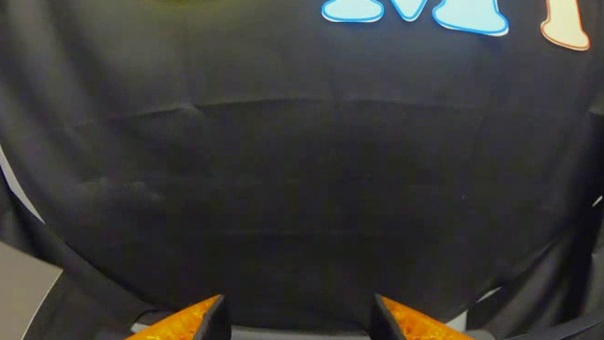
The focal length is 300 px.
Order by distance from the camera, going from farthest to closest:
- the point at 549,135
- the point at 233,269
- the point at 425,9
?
1. the point at 233,269
2. the point at 549,135
3. the point at 425,9

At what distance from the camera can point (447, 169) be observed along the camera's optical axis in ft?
2.109

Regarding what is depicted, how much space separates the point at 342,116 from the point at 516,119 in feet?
1.329

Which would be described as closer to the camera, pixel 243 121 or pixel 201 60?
pixel 201 60

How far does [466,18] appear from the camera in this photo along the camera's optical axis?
451mm

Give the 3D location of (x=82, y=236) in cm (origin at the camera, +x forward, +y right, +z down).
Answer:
(72.7, -68.2, 22.0)

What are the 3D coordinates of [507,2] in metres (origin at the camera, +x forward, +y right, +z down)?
(0.409, 0.413, -0.408)

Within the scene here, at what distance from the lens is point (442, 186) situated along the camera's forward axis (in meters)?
0.668

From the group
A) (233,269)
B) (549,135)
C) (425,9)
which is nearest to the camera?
(425,9)

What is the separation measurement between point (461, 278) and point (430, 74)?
2.493 feet

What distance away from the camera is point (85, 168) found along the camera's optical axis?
64.2cm

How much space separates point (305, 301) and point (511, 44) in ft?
3.360

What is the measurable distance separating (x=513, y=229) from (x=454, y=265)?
0.754ft

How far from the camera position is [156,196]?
0.722 m

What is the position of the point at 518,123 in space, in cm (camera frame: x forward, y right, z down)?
(55.4, 49.5, -13.3)

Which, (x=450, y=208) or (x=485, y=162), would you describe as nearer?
(x=485, y=162)

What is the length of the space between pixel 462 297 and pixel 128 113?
1.243m

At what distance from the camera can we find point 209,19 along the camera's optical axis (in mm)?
520

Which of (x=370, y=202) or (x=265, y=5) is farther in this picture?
(x=370, y=202)

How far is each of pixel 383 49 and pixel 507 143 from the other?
38.0 centimetres

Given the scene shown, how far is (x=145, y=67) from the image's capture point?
56.2 centimetres

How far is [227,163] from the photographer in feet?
2.286

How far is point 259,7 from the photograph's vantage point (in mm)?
505
